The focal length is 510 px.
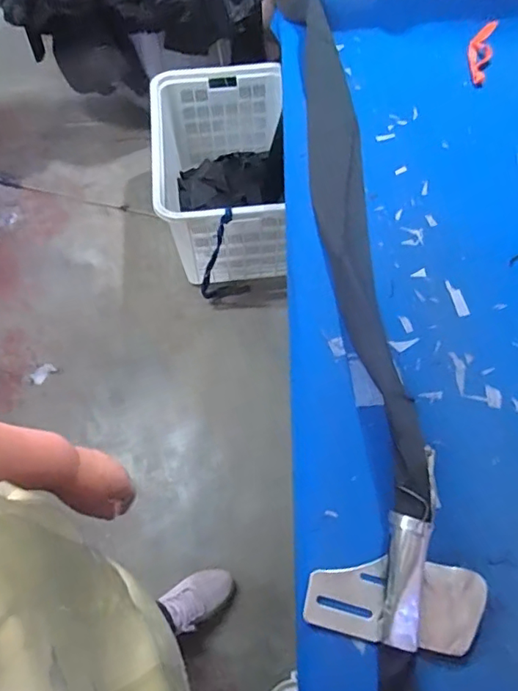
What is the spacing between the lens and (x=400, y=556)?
501 millimetres

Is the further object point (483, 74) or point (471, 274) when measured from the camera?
point (483, 74)

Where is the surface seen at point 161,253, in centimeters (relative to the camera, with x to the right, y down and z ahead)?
(-32.9, -31.2, 174.3)

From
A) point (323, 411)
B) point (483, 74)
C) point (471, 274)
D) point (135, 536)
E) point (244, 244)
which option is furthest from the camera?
point (244, 244)

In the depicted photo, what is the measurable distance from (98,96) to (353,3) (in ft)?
4.05

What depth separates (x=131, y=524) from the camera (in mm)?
1298

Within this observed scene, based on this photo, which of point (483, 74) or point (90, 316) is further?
point (90, 316)

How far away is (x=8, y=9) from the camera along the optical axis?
1.83 meters

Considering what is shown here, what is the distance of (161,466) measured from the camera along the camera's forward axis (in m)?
1.39

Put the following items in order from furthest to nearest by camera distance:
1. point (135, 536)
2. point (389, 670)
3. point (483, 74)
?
point (135, 536) > point (483, 74) > point (389, 670)

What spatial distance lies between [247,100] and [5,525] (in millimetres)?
1802

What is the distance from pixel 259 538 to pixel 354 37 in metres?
1.13

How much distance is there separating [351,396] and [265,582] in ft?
2.54

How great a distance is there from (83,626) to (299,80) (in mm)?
1026

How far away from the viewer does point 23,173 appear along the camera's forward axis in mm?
2030

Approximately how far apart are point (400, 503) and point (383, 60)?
0.87m

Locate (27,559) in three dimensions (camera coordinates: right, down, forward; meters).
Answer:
(-0.106, 0.098, 0.235)

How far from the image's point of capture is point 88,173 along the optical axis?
201.4cm

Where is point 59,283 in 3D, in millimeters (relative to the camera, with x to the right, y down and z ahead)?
(-668, -207, 1718)

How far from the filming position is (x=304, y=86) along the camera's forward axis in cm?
99.2

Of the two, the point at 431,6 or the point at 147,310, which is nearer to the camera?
the point at 431,6

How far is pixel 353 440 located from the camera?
598 millimetres

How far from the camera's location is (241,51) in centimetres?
191.0
